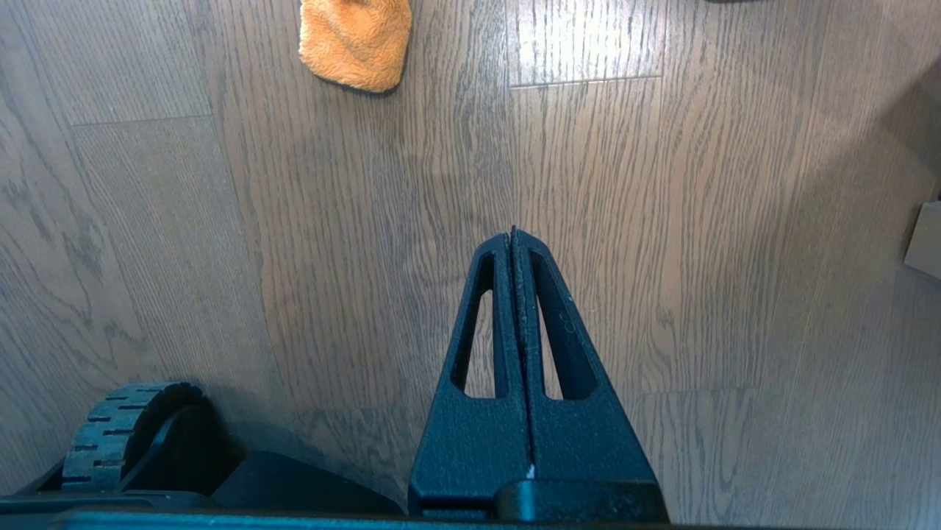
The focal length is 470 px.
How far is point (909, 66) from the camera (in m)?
0.38
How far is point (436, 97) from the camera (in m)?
0.39
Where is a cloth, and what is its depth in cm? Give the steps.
Location: (356, 40)
Edge pixels: (298, 47), (407, 47)
Apparent size = 407 - 298 = 109 px
Physical size ≈ 8.8 cm
Distance = focal length × physical size / apparent size = 470 × 8.8 / 109 = 37.9 cm
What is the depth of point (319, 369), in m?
0.49
